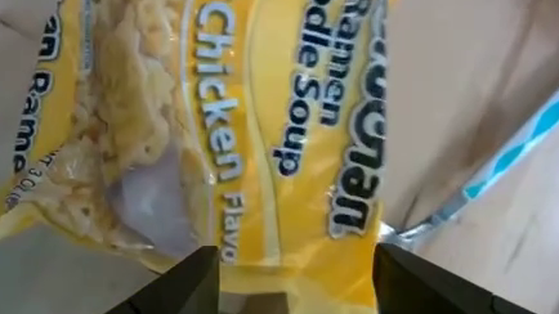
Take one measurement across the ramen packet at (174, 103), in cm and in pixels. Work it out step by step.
True span: about 10.1 cm
Edge pixels: (36, 67), (382, 158)
Span in pixels = sqrt((382 - 36)^2 + (158 - 67)^2) = 358 px
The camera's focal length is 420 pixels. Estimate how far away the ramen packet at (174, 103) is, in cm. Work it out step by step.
Distance = focal length * true span / span in pixels = 420 * 10.1 / 358 = 11.8 cm
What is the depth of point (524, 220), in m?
0.186
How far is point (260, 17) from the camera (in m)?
0.111
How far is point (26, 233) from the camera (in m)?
0.144
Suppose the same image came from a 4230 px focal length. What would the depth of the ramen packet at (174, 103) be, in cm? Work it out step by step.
Distance = focal length * true span / span in pixels = 4230 * 10.1 / 358 = 119.3 cm
